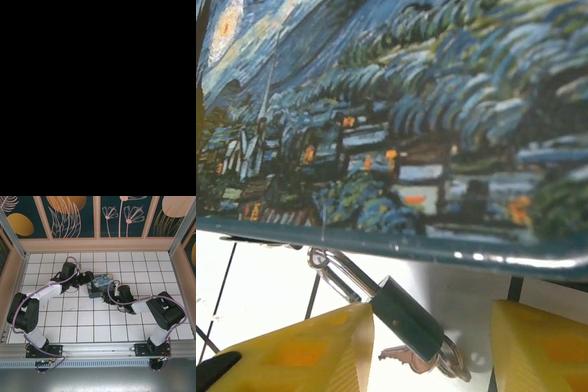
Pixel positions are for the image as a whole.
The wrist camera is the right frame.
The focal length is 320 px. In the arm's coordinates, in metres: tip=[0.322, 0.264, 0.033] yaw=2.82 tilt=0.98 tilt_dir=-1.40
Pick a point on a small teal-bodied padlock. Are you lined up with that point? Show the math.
Small teal-bodied padlock: pixel (406, 321)
Spot straight below the gripper: (434, 318)
Offset right in the image ≈ -0.006 m
Offset up in the image ≈ 0.000 m
Image right, in the arm's axes = (cos(yaw), sin(yaw)) = (cos(2.82), sin(2.82)) = (-0.949, 0.316)
Image up, in the arm's axes = (-sin(yaw), cos(yaw)) = (-0.316, -0.949)
Move = offset right × image right + offset up × image up = -0.006 × (-0.949, 0.316) + 0.000 × (-0.316, -0.949) = (0.006, -0.002) m
Target = tip + move = (0.322, 0.264) + (0.006, -0.002) = (0.328, 0.262) m
Length of the move = √(0.006² + (-0.002)²) = 0.006 m
Lined up (within 0.02 m)? 0.006 < 0.02, so yes
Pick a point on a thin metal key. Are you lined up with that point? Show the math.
Thin metal key: pixel (401, 356)
Spot straight below the gripper: (434, 318)
Offset right in the image ≈ -0.028 m
Offset up in the image ≈ -0.013 m
Image right, in the arm's axes = (cos(yaw), sin(yaw)) = (cos(2.82), sin(2.82)) = (-0.949, 0.316)
Image up, in the arm's axes = (-sin(yaw), cos(yaw)) = (-0.316, -0.949)
Move = offset right × image right + offset up × image up = -0.028 × (-0.949, 0.316) + (-0.013) × (-0.316, -0.949) = (0.031, 0.003) m
Target = tip + move = (0.322, 0.264) + (0.031, 0.003) = (0.353, 0.267) m
Length of the move = √(0.031² + 0.003²) = 0.031 m
Lined up (within 0.02 m)? 0.031 ≥ 0.02, so no
